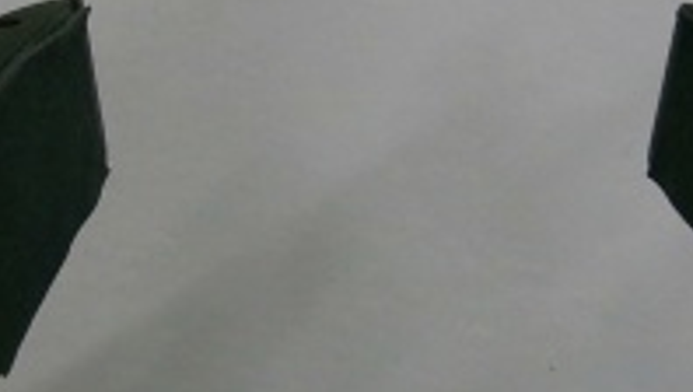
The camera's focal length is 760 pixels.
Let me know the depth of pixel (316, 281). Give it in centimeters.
About 14.4 centimeters
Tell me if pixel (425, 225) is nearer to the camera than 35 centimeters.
Yes
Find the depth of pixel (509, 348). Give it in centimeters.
About 14.2 centimeters
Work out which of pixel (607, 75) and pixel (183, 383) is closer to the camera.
Pixel (183, 383)
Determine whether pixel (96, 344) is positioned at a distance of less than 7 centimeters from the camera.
No
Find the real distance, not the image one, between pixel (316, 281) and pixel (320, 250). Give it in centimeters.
About 0.6 centimeters
